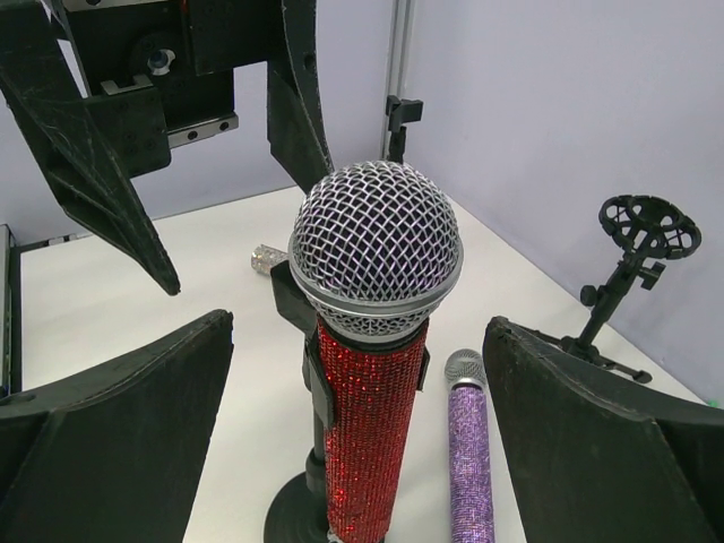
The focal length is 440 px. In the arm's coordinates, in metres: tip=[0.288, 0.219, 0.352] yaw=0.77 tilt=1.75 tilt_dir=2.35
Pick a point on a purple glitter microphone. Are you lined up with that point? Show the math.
Purple glitter microphone: at (471, 492)
Spot straight below the gripper: (355, 324)
Offset right in the image: about 0.123 m
Offset up in the image: about 0.077 m (measured in the arm's xy plane; from this camera angle, the point appears below the landing spot)
Image right, in the arm's axes = (cos(yaw), sin(yaw)) = (cos(0.77), sin(0.77)) = (0.718, 0.696)
Image up, in the arm's axes = (-sin(yaw), cos(yaw)) = (-0.696, 0.718)
Move = offset right * image right + offset up * image up = 0.123 * (0.718, 0.696) + 0.077 * (-0.696, 0.718) = (0.035, 0.141) m
New position = tip + move = (0.288, 0.219) + (0.035, 0.141) = (0.323, 0.360) m
Distance to move = sqrt(0.035^2 + 0.141^2) = 0.145 m
Lined up (within 0.02 m)? 0.145 >= 0.02, so no
